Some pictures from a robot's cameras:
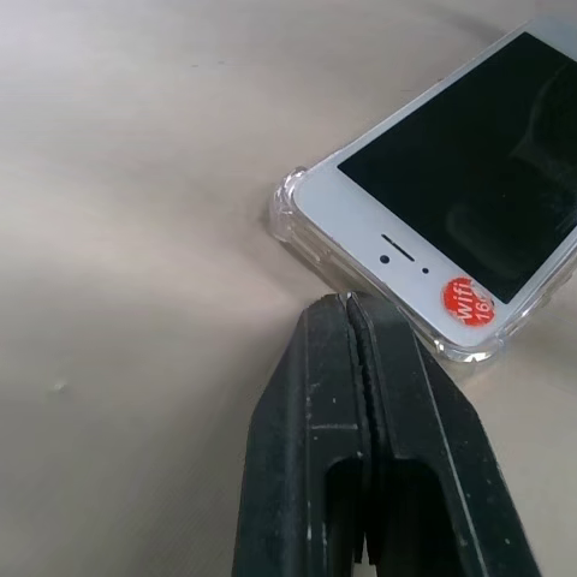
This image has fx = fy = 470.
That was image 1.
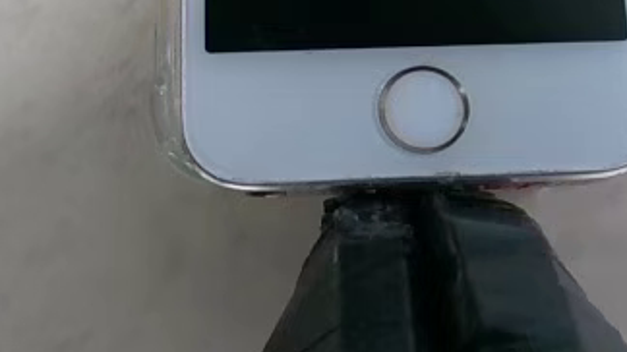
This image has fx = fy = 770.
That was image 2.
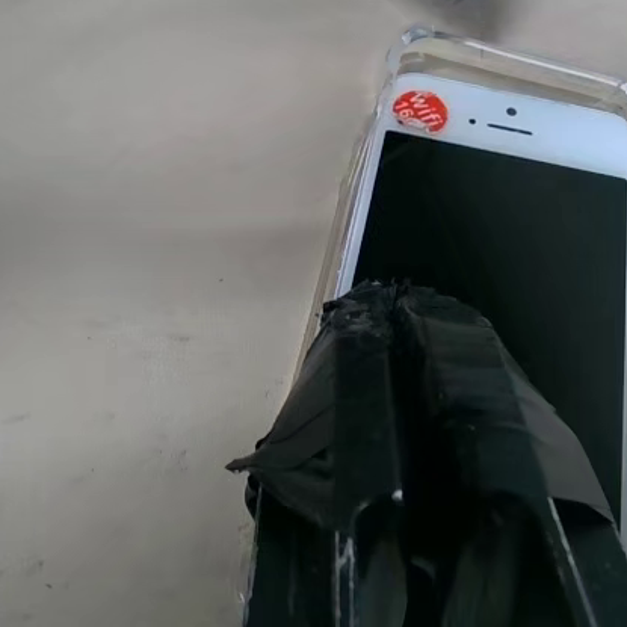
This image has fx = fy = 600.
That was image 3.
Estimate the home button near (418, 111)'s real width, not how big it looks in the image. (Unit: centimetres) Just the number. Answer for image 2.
1.0
